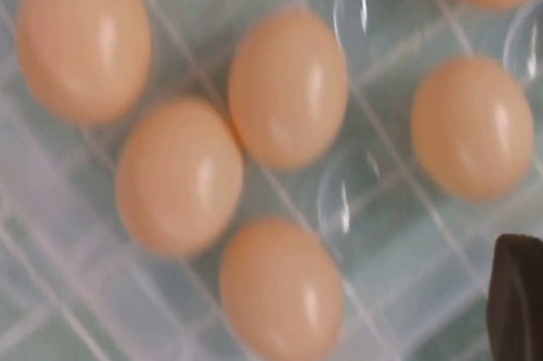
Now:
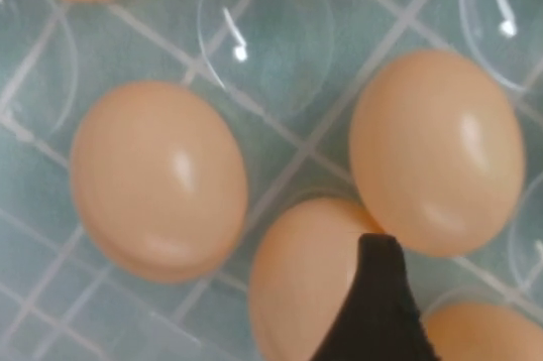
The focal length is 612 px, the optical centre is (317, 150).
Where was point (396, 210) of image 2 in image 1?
[251, 115]
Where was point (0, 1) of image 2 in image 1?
out of view
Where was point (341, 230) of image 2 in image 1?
[208, 122]
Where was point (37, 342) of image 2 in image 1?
out of view
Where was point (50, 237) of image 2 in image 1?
out of view
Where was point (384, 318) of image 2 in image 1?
on the gripper
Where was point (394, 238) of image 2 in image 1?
on the gripper
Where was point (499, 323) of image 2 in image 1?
[296, 227]
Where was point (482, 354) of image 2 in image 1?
[278, 239]
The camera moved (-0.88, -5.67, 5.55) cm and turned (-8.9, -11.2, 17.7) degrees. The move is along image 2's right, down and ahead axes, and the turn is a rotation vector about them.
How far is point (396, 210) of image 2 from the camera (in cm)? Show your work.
Same point in image 1: (251, 115)
Lens distortion: small
Without the rotation = (251, 115) rotated by (8.9, 11.2, -17.7) degrees = (347, 23)
Shift in y = 23 - 210 = -187 px
Pixels from centre = 23 - 150 = -127 px
Depth = (focal length * move down - pixels from centre * move ahead) / shift = (612 * (-5.67) - (-127) * 5.55) / (-187) = (-3470.04 - (-704.85)) / (-187) = -2765.19 / (-187) = 14.8 cm
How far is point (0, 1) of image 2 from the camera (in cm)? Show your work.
Same point in image 1: out of view, so can't triangulate
Estimated depth ~ 17.5 cm
